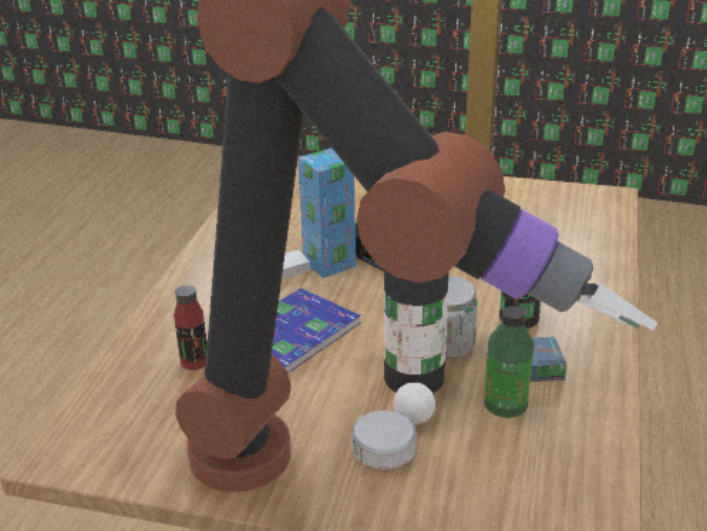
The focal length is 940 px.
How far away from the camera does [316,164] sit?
5.040 ft

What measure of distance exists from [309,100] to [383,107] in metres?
0.07

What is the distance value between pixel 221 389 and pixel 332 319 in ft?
1.25

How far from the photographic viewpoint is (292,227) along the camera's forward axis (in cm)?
177.7

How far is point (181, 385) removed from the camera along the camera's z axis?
4.502ft

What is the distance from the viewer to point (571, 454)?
1232 millimetres

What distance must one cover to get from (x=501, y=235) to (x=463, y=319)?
55.5 centimetres

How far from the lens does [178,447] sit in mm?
1257

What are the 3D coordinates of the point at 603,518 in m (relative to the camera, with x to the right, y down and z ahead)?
(0.302, 0.305, 1.136)

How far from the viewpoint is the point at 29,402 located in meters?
2.74

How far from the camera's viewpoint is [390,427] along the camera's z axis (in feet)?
4.04

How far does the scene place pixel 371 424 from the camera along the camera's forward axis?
4.058 ft

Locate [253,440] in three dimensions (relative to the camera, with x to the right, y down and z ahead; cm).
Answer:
(-12.5, 22.0, 118.3)

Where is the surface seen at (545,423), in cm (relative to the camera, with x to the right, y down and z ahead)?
(26.2, 21.5, 128.6)

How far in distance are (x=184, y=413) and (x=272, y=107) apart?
43.7cm

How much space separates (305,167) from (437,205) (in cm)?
76.9

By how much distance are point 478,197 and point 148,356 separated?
757mm

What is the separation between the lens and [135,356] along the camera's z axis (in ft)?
4.71

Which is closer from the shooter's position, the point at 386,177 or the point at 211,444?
the point at 386,177
